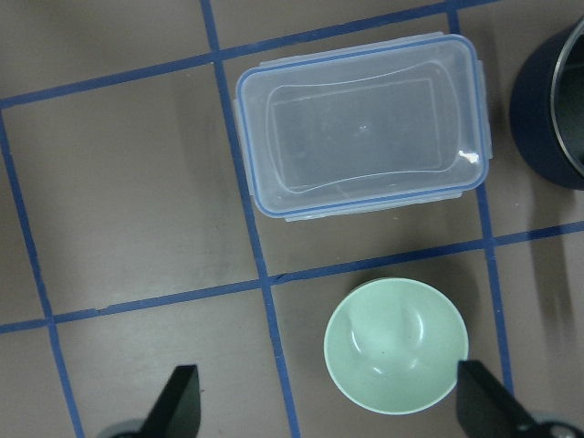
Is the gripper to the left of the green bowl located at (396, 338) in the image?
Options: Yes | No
Yes
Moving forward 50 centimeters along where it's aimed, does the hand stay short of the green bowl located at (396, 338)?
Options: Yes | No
No
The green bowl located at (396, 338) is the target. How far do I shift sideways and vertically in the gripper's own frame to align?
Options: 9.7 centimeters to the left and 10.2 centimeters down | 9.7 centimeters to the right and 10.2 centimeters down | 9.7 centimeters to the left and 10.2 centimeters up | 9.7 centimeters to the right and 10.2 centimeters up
9.7 centimeters to the right and 10.2 centimeters down
